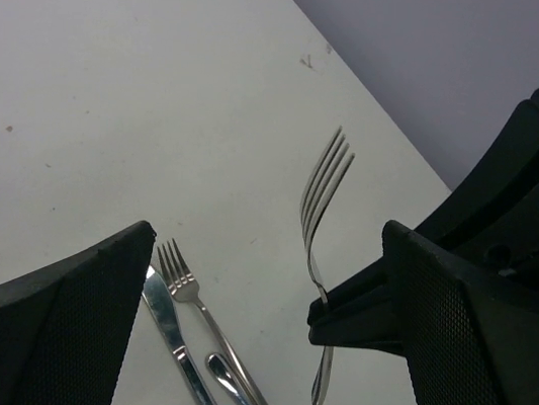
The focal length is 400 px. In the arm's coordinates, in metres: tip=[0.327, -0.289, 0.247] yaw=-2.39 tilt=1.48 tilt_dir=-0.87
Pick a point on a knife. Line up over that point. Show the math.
Knife: pixel (158, 298)
Where the gripper would land: (123, 365)
Gap right in the image ≈ 0.016 m
Gap up in the image ≈ 0.057 m
Image right, in the arm's axes = (cos(yaw), sin(yaw)) = (cos(-2.39), sin(-2.39)) = (-0.731, -0.683)
Image up, in the arm's axes = (-sin(yaw), cos(yaw)) = (0.683, -0.731)
Move = gap right × image right + gap up × image up = 0.016 × (-0.731, -0.683) + 0.057 × (0.683, -0.731) = (0.027, -0.053) m
Target = tip + move = (0.327, -0.289) + (0.027, -0.053) = (0.354, -0.342) m
Length of the move = √(0.027² + (-0.053)²) = 0.059 m
Lined up before moving (within 0.02 m)? 0.059 ≥ 0.02, so no
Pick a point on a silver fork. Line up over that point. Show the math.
Silver fork: pixel (182, 282)
Where the gripper would land: (123, 365)
Gap right in the image ≈ 0.036 m
Gap up in the image ≈ 0.075 m
Image right, in the arm's axes = (cos(yaw), sin(yaw)) = (cos(-2.39), sin(-2.39)) = (-0.731, -0.683)
Image up, in the arm's axes = (-sin(yaw), cos(yaw)) = (0.683, -0.731)
Move = gap right × image right + gap up × image up = 0.036 × (-0.731, -0.683) + 0.075 × (0.683, -0.731) = (0.025, -0.079) m
Target = tip + move = (0.327, -0.289) + (0.025, -0.079) = (0.352, -0.368) m
Length of the move = √(0.025² + (-0.079)²) = 0.083 m
Lined up before moving (within 0.02 m)? 0.083 ≥ 0.02, so no
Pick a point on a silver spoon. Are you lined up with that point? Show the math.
Silver spoon: pixel (218, 366)
Where the gripper would land: (123, 365)
Gap right in the image ≈ 0.081 m
Gap up in the image ≈ 0.008 m
Image right, in the arm's axes = (cos(yaw), sin(yaw)) = (cos(-2.39), sin(-2.39)) = (-0.731, -0.683)
Image up, in the arm's axes = (-sin(yaw), cos(yaw)) = (0.683, -0.731)
Move = gap right × image right + gap up × image up = 0.081 × (-0.731, -0.683) + 0.008 × (0.683, -0.731) = (-0.054, -0.061) m
Target = tip + move = (0.327, -0.289) + (-0.054, -0.061) = (0.273, -0.350) m
Length of the move = √((-0.054)² + (-0.061)²) = 0.081 m
Lined up (within 0.02 m)? 0.081 ≥ 0.02, so no
